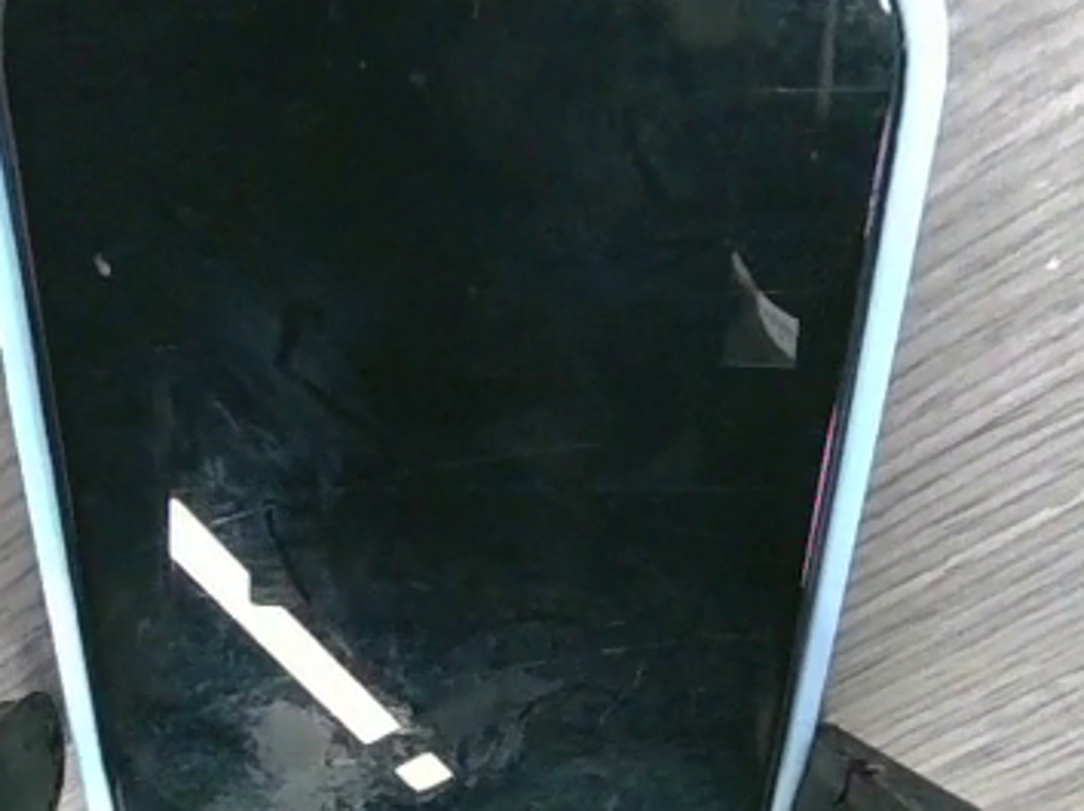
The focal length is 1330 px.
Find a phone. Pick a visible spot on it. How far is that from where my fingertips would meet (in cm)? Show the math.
Where the fingertips would meet: pixel (408, 748), depth ≈ 14.9 cm
Phone: pixel (451, 136), depth ≈ 10.5 cm
Ahead = object depth − fingertip depth = 10.5 − 14.9 = -4.4 cm
Right of the fingertips ≈ 0.4 cm
Down from the fingertips ≈ -5.4 cm
Distance = √(ahead² + right² + down²) = √((-4.4)² + 0.4² + (-5.4)²) = 7.0 cm
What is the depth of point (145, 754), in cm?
14.3
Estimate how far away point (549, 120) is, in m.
0.10
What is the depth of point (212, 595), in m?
0.13
